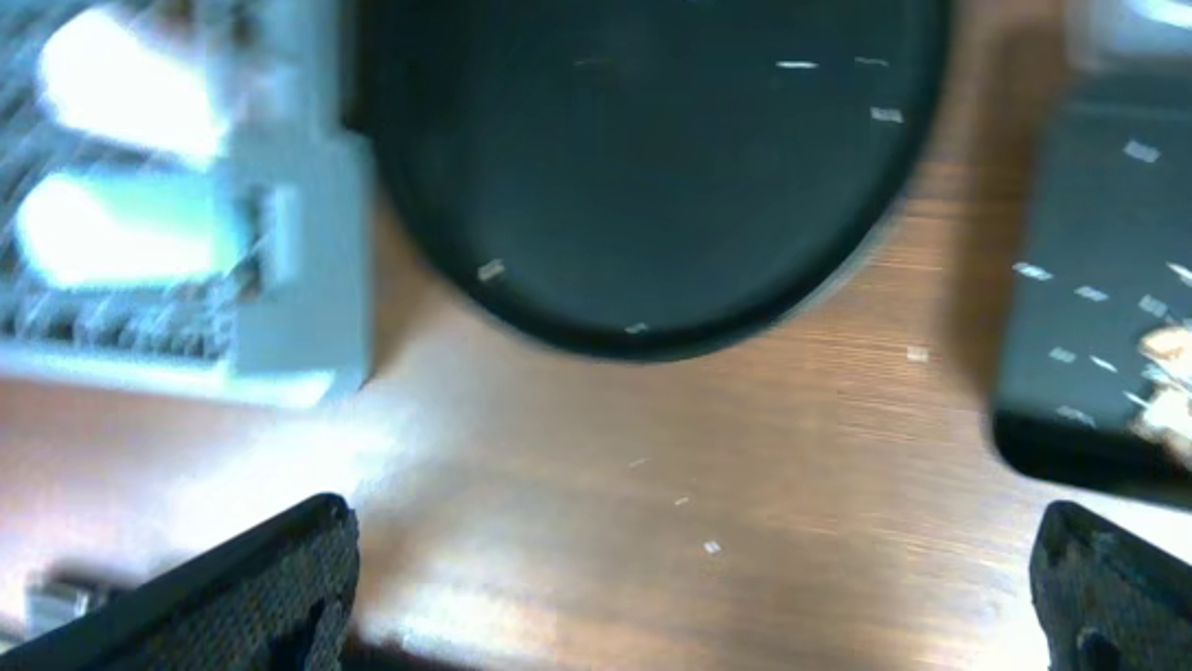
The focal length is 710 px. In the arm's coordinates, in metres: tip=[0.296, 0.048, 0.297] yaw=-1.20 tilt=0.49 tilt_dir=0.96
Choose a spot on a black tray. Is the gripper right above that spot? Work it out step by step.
Black tray: at (1118, 224)
Where the gripper would land: (854, 327)
Offset right in the picture ≈ 0.127 m
Offset up in the picture ≈ 0.055 m
Picture right, in the arm's axes = (cos(yaw), sin(yaw)) = (cos(-1.20), sin(-1.20)) = (0.362, -0.932)
Picture up, in the arm's axes = (-sin(yaw), cos(yaw)) = (0.932, 0.362)
Move = offset right × picture right + offset up × picture up = 0.127 × (0.362, -0.932) + 0.055 × (0.932, 0.362) = (0.097, -0.098) m
Goal = tip + move = (0.296, 0.048) + (0.097, -0.098) = (0.393, -0.050) m
Distance to move = √(0.097² + (-0.098)²) = 0.138 m
Lined up (within 0.02 m)? 0.138 ≥ 0.02, so no
